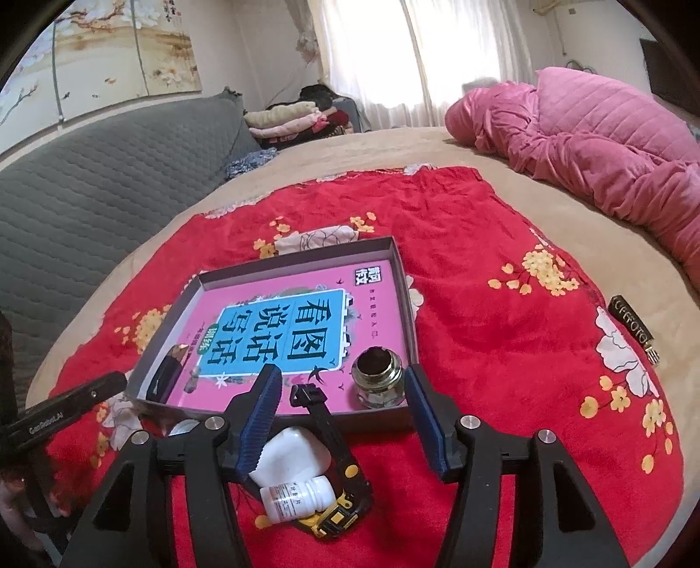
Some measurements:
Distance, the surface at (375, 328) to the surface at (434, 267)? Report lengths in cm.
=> about 12.4cm
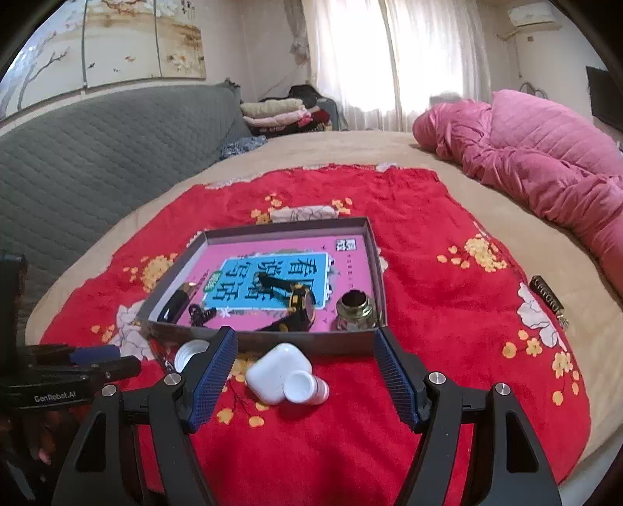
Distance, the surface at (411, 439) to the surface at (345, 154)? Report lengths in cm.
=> about 100.8cm
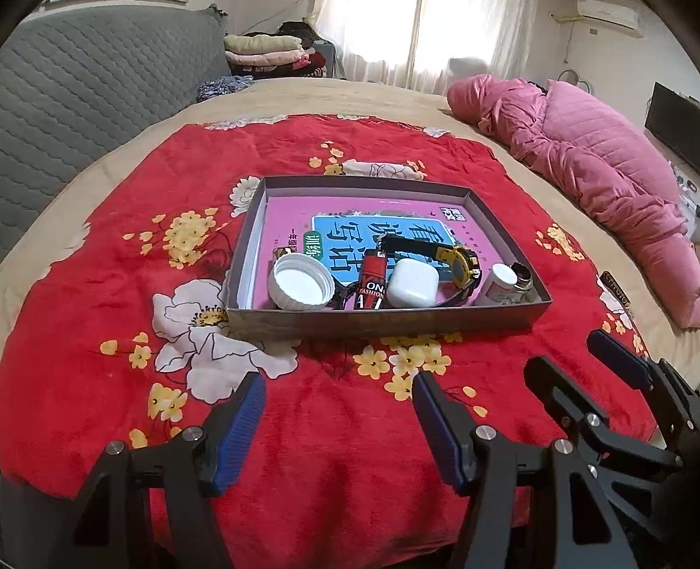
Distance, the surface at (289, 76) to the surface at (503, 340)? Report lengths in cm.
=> about 193.0cm
